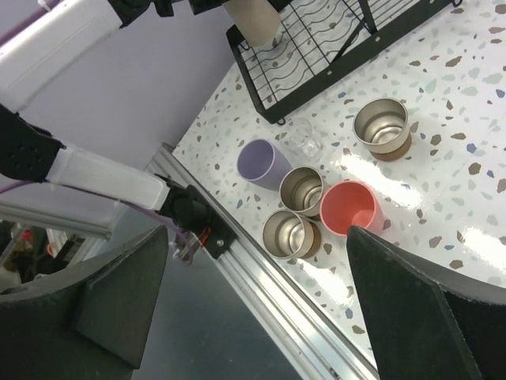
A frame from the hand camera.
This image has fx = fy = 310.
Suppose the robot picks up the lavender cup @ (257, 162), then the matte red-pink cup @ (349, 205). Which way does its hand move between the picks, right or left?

right

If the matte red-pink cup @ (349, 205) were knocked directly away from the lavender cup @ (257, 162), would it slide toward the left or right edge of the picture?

right

